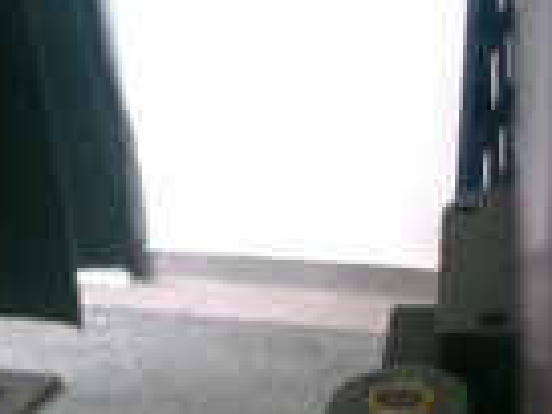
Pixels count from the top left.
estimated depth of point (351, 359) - 1.62 meters
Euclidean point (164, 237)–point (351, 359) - 0.57 meters
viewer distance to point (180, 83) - 1.85 meters
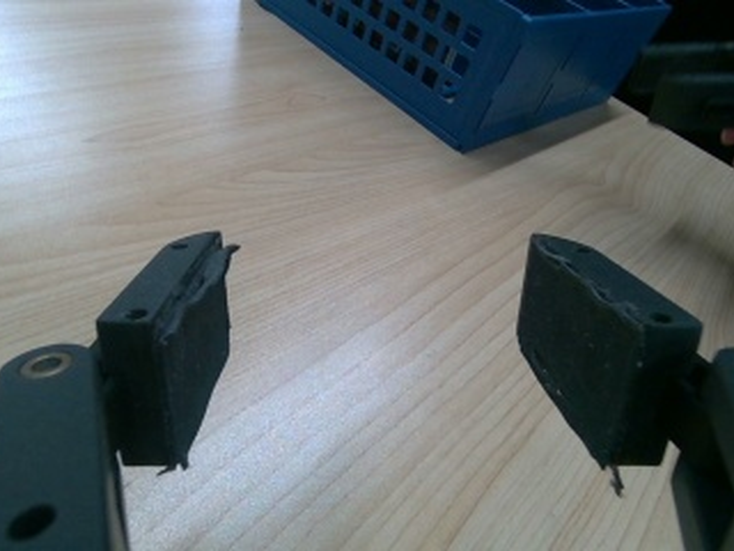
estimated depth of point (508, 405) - 0.20 meters
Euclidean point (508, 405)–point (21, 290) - 0.19 meters
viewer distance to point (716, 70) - 0.26 meters
